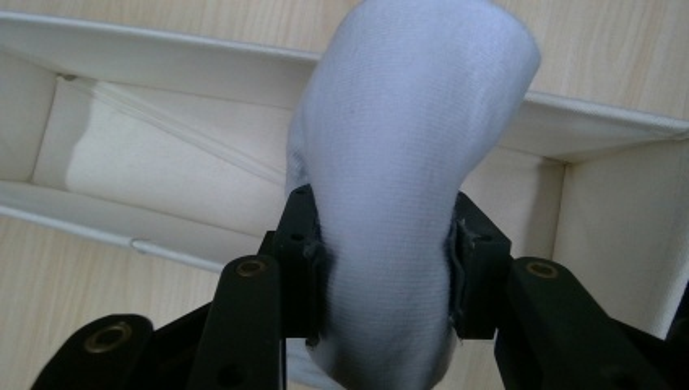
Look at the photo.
Report the depth value at the point at (420,143). In centimetres, please. Digits only.
8.1

What's the depth of the point at (69,57) in this frame in centimetres? Digits only.
24.2

From the camera's viewpoint, is the point at (494,67) closer in than the point at (174,293)? Answer yes or no.
Yes.

Which one is farther, camera-wise: the point at (155,231) or the point at (546,104)?
point at (155,231)

What's the range from the camera to the point at (288,93) in centimetres? Digits only.
22.0

Using depth, how far is the point at (69,57) from the point at (288,93) in centimetres? Digits only.
16.1

Can you estimate how far the point at (546,104) is from the point at (174,293) in centimetres? Digits only.
27.4

